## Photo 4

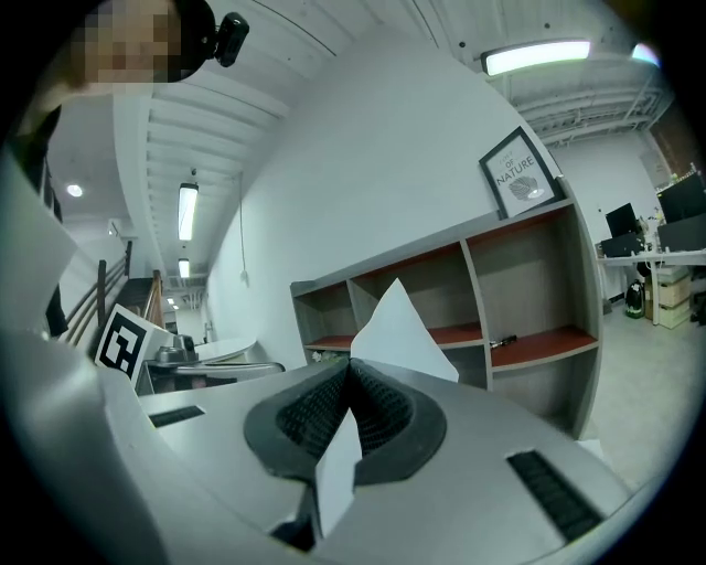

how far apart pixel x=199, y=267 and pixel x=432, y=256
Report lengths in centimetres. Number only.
498.3

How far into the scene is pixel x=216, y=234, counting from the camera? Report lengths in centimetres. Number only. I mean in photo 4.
237.5

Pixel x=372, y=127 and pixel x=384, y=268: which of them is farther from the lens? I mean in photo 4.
pixel x=372, y=127

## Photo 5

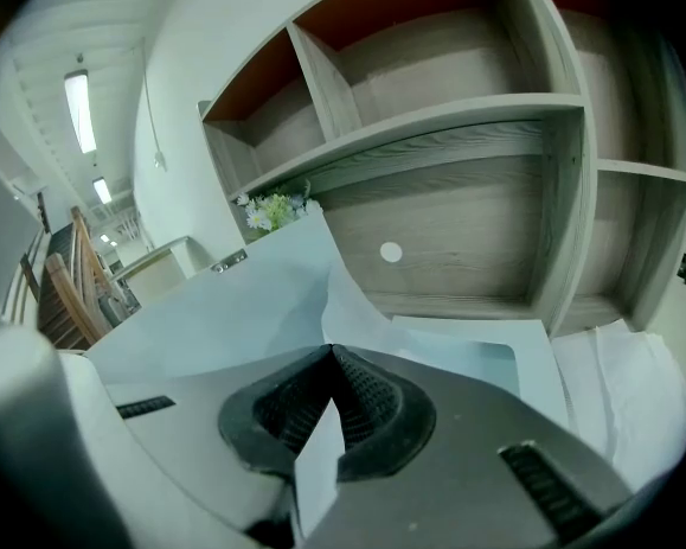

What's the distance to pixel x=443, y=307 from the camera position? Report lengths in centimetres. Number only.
35.5

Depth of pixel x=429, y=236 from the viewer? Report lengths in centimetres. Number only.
32.6

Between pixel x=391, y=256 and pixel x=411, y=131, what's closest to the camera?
pixel x=411, y=131

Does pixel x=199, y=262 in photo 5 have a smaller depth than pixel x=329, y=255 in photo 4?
no

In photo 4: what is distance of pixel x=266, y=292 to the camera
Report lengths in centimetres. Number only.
111.0

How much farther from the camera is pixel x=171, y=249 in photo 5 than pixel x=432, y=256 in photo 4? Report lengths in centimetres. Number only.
24.5

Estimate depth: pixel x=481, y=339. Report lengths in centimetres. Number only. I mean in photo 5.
22.3

